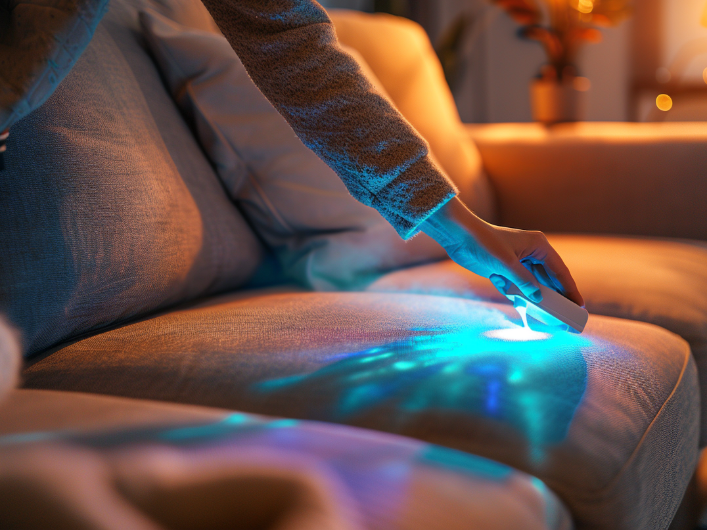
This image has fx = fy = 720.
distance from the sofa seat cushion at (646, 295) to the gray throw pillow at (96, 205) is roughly 0.73 m
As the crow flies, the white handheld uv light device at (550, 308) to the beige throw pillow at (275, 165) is 0.51 m.
